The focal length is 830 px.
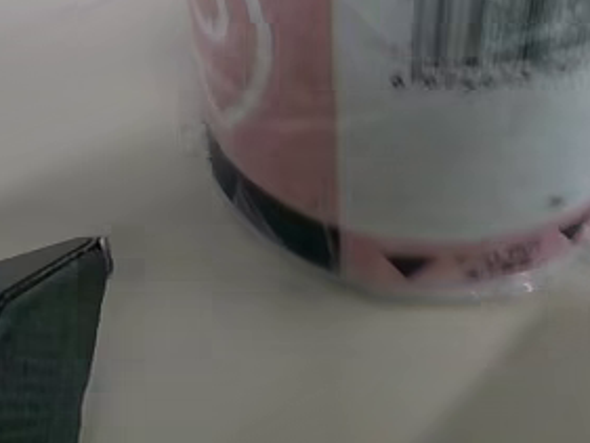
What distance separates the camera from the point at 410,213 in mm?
99

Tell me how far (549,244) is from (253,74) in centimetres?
4.6

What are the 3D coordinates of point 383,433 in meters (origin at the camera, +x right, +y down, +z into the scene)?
(0.010, 0.025, 0.097)

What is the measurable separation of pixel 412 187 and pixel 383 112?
1.3 centimetres

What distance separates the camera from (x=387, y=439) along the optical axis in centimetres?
9.6

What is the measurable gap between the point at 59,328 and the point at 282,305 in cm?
3.1

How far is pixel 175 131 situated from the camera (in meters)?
0.131

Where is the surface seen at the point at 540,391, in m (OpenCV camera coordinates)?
(0.030, 0.020, 0.098)

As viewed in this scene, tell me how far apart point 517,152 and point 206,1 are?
0.038m

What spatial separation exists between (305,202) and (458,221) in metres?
0.019

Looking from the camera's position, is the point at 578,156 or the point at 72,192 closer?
the point at 578,156

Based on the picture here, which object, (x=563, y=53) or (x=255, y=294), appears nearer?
(x=563, y=53)

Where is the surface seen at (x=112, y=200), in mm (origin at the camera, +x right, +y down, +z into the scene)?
(-26, -3, 121)

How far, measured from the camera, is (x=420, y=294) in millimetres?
109

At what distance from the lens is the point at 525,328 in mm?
104

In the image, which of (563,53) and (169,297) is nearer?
(563,53)

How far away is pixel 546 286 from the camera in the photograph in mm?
111

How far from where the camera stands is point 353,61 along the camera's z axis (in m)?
0.083

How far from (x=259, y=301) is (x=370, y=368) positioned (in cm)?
1.8

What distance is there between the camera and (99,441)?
96 millimetres

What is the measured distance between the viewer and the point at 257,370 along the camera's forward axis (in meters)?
0.103
